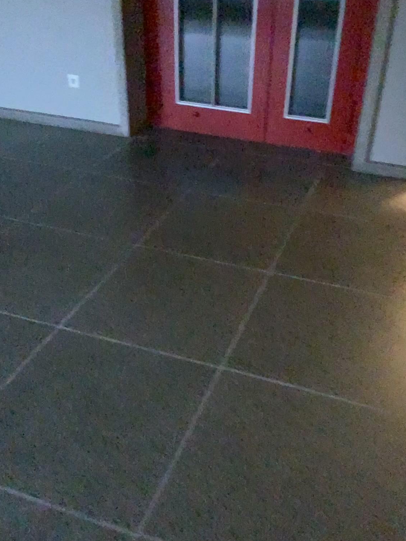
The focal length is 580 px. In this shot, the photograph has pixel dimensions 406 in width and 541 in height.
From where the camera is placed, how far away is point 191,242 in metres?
2.81

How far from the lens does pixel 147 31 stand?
3.93 metres

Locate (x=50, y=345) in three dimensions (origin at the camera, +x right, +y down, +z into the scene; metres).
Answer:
(-0.57, 0.28, 2.16)

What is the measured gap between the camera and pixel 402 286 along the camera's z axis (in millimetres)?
2523

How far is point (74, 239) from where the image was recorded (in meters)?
2.83

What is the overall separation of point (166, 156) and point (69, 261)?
140 cm

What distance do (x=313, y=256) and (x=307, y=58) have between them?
5.14 feet

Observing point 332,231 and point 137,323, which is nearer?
point 137,323

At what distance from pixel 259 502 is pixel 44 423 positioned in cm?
72

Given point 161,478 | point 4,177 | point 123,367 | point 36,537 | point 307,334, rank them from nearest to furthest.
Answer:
1. point 36,537
2. point 161,478
3. point 123,367
4. point 307,334
5. point 4,177

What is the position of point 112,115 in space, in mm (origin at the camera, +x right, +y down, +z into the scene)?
(-632, -1085, 4049)

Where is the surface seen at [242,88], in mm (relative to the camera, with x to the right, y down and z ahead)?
(268, -1226, 3885)

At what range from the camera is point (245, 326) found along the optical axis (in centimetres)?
226

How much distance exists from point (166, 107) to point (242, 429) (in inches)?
113

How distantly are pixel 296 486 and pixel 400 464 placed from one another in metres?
0.33

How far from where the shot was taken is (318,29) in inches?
139

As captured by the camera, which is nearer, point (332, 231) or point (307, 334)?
point (307, 334)

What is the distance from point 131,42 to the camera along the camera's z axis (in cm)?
387

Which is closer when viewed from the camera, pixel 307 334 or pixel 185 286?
pixel 307 334

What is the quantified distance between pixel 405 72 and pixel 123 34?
1.79 metres

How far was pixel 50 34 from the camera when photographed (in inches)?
154

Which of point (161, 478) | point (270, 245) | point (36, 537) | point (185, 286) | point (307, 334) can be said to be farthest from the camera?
point (270, 245)

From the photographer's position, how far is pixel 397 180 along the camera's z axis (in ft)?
11.5
